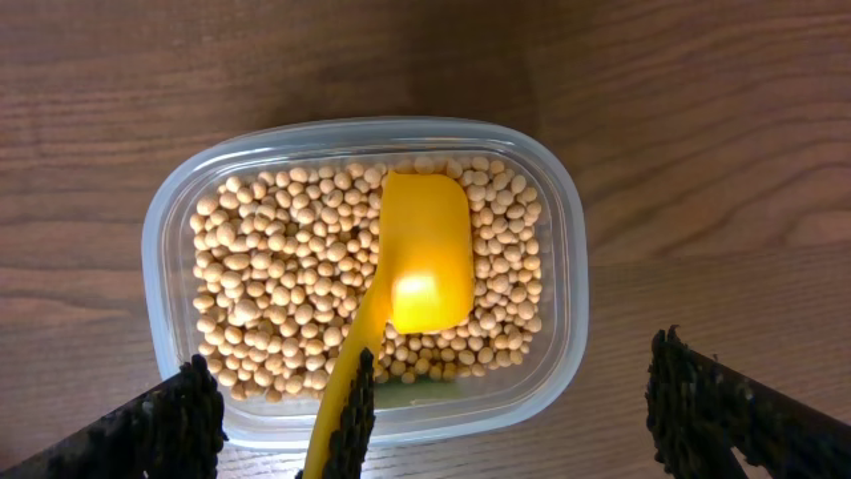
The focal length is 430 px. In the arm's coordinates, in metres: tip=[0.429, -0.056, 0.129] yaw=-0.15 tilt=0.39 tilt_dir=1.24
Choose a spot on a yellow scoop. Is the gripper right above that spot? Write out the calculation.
Yellow scoop: pixel (420, 290)
Going straight down, the gripper lands at: (409, 325)
Error right in the image ≈ 0.003 m
Error up in the image ≈ 0.013 m
Image right, in the arm's axes = (cos(yaw), sin(yaw)) = (cos(-0.15), sin(-0.15)) = (0.989, -0.149)
Image up, in the arm's axes = (-sin(yaw), cos(yaw)) = (0.149, 0.989)
Move = error right * image right + error up * image up = 0.003 * (0.989, -0.149) + 0.013 * (0.149, 0.989) = (0.005, 0.012) m
New position = tip + move = (0.429, -0.056) + (0.005, 0.012) = (0.434, -0.044) m
Length of the move = sqrt(0.005^2 + 0.012^2) = 0.013 m
Lined up (within 0.02 m)? 0.013 < 0.02, so yes
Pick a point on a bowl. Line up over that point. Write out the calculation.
Bowl: pixel (427, 411)
Going straight down, the gripper lands at: (409, 325)
Error right in the image ≈ 0.008 m
Error up in the image ≈ -0.037 m
Image right, in the arm's axes = (cos(yaw), sin(yaw)) = (cos(-0.15), sin(-0.15)) = (0.989, -0.149)
Image up, in the arm's axes = (-sin(yaw), cos(yaw)) = (0.149, 0.989)
Move = error right * image right + error up * image up = 0.008 * (0.989, -0.149) + (-0.037) * (0.149, 0.989) = (0.002, -0.038) m
New position = tip + move = (0.429, -0.056) + (0.002, -0.038) = (0.431, -0.094) m
Length of the move = sqrt(0.002^2 + (-0.038)^2) = 0.038 m
Lined up to begin with (within 0.02 m)? 0.038 >= 0.02, so no
